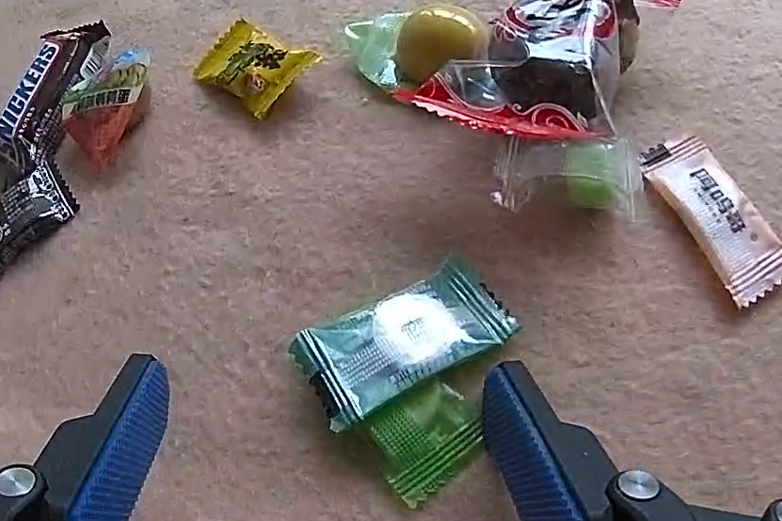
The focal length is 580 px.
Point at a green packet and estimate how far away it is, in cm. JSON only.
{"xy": [392, 344], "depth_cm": 12.4}
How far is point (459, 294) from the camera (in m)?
0.13
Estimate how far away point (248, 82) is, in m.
0.18
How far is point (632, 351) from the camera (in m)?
0.11
